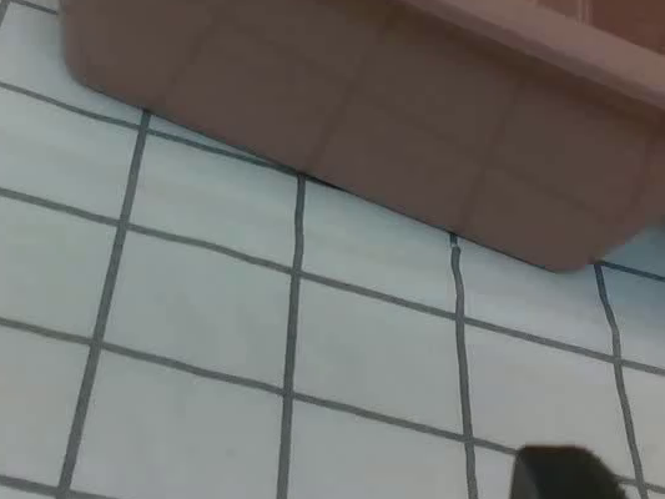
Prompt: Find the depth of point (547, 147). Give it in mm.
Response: 286

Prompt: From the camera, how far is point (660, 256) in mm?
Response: 361

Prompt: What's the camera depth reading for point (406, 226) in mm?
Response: 326

